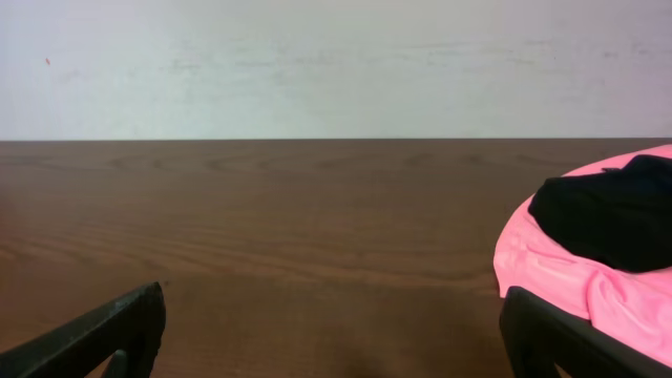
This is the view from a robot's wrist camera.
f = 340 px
Operator: keeping the gripper still, which horizontal direction in the frame should the dark garment at <603, 211> go to line up with it?
1) right
2) left
Robot: 2) left
Operator: Which horizontal side of the robot's hand does the pink cloth at <620, 298> occupy in the photo?
1) right
2) left
Robot: 1) right
Operator: In the image, to move the pink cloth at <620, 298> to the dark garment at <603, 211>, is the direction down or up?
1) down
2) up
Robot: 2) up
